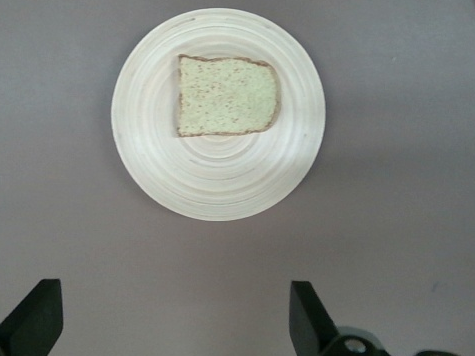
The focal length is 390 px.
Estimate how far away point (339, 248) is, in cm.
62.3
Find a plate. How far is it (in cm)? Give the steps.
Pixel: (213, 178)
Edges: (111, 114), (324, 114)
Size in the image = 324 - 111 = 213 px
True size ≈ 30.2 cm
Distance = focal length · true size / size in the image = 390 · 30.2 / 213 = 55.3 cm
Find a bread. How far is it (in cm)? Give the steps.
Pixel: (229, 95)
Edges: (180, 95), (279, 98)
Size in the image = √((279 - 180)² + (98 - 95)²) = 99 px
True size ≈ 14.1 cm
Distance = focal length · true size / size in the image = 390 · 14.1 / 99 = 55.5 cm
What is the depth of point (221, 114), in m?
0.561
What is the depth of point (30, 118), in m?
0.591
